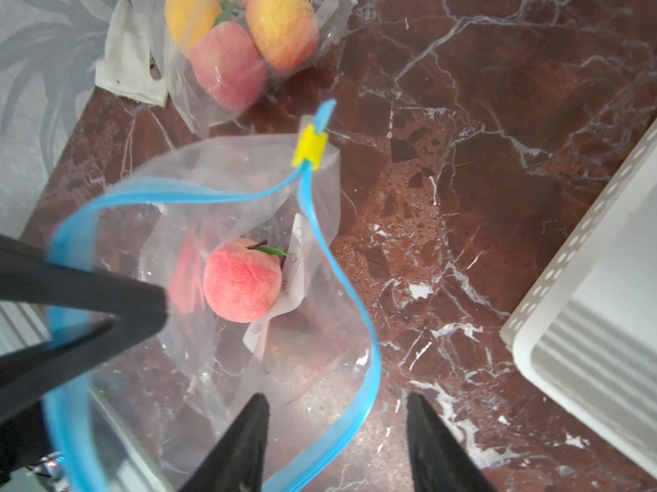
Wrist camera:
Input: Which way should the camera pan to bring the white basket at pixel (591, 332) to the centre of the view, left or right?
Output: Right.
Input: Rotating the image by a full turn, which half holds the dimpled yellow fruit at pixel (192, 16), left or right?
Output: Left.
Input: In image coordinates where y increases downward, which object has the bigger y value: the dimpled yellow fruit at pixel (192, 16) or the peach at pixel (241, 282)?
Output: The peach.
Input: If the photo is trimmed a little at a time from the bottom, which of the peach or the dimpled yellow fruit at pixel (192, 16) gets cut off first?
Output: The peach.
Input: Which side of the frame, right or left, is free of the white basket at pixel (591, 332)?
Output: Left.
Input: Ignoring the half of the frame that the dimpled yellow fruit at pixel (192, 16) is missing from, which half remains to look at, left or right?
Output: Left.
